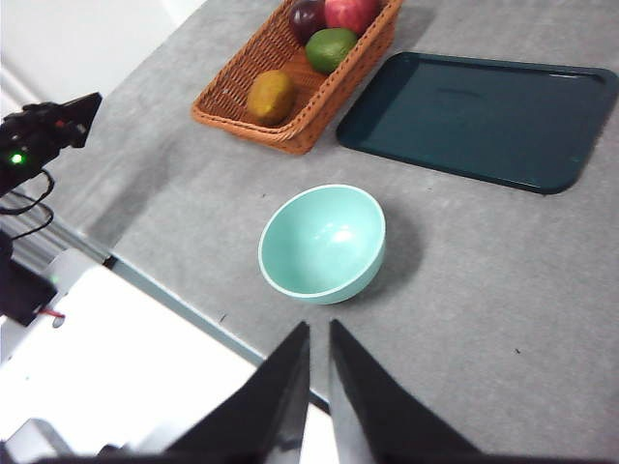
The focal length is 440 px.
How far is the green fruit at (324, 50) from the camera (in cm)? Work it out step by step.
Actual size ≈ 6.0 cm
Edges: (312, 67), (342, 28)
Apparent size = sqrt((342 - 312)^2 + (67 - 28)^2) = 49 px
Distance = focal length * actual size / apparent size = 440 * 6.0 / 49 = 53.9 cm
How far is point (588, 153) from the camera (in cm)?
40.1
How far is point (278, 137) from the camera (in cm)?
48.3
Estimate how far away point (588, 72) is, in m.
0.45
